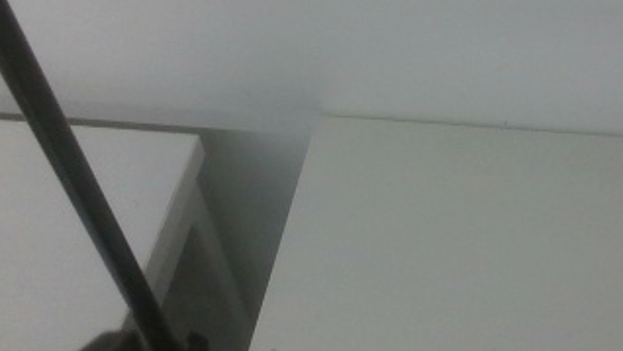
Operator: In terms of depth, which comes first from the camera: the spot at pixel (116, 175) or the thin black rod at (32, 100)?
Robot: The thin black rod at (32, 100)
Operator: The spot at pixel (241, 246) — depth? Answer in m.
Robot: 0.939m
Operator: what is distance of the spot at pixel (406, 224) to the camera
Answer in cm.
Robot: 67.1cm
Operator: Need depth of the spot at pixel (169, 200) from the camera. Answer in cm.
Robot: 72.9cm
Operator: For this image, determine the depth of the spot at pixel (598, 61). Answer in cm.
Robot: 63.9cm
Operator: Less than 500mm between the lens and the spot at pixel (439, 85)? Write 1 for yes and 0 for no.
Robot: 0
